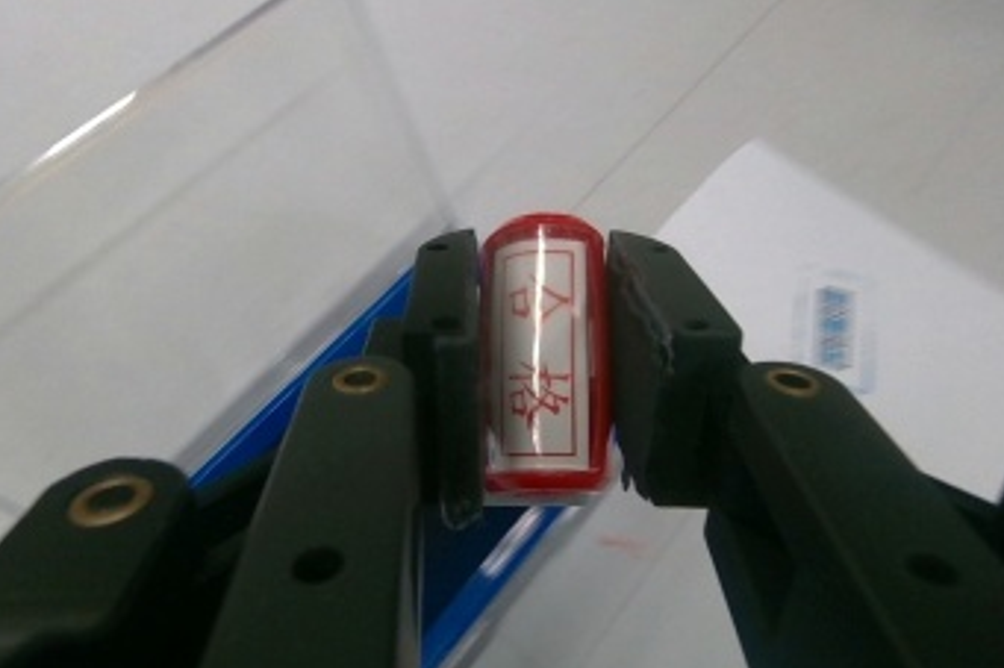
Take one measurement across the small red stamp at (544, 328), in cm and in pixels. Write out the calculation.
Real span ≈ 4.7 cm
Opposite edges: (542, 213), (547, 495)
Span in pixels = √((547 − 542)² + (495 − 213)²) = 282 px
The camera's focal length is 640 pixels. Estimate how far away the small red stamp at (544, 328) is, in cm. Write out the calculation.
Distance = focal length × real span / span in pixels = 640 × 4.7 / 282 = 10.7 cm
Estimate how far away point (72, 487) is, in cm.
6.3
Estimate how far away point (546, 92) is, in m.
0.252
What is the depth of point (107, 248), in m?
0.219
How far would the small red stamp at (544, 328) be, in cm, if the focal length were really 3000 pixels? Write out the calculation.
Distance = focal length × real span / span in pixels = 3000 × 4.7 / 282 = 50.0 cm
